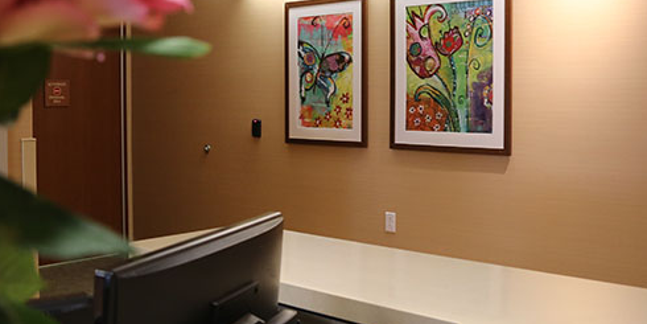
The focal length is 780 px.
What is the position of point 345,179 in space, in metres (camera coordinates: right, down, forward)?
(0.13, 0.10, 4.61)

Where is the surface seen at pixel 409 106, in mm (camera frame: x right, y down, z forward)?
(468, -301, 4226)

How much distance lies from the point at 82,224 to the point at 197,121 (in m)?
5.14

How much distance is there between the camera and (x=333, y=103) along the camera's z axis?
461cm

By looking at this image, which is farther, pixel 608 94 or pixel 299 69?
pixel 299 69

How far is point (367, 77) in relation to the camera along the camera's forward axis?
443 centimetres

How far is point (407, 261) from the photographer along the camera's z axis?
90.7 inches

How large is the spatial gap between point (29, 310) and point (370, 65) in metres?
4.04

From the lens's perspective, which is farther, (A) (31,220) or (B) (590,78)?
(B) (590,78)

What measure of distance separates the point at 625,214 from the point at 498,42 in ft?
3.30

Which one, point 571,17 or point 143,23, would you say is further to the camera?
point 571,17

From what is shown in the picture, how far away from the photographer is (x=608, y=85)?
356cm

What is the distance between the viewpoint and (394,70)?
4.27 metres

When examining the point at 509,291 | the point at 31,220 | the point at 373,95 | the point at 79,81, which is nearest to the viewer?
the point at 31,220

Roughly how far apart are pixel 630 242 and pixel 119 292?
2.98 meters

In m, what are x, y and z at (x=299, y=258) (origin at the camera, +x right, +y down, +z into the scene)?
(-0.07, 0.28, 2.34)

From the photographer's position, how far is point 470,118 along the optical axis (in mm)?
3975

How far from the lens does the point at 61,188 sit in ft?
18.7

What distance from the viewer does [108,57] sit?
225 inches

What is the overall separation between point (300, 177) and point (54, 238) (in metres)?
4.46

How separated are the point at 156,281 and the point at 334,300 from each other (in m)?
0.86

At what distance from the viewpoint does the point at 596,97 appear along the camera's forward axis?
142 inches

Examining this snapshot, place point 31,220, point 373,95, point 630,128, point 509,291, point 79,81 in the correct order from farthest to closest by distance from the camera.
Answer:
point 79,81 > point 373,95 > point 630,128 > point 509,291 > point 31,220
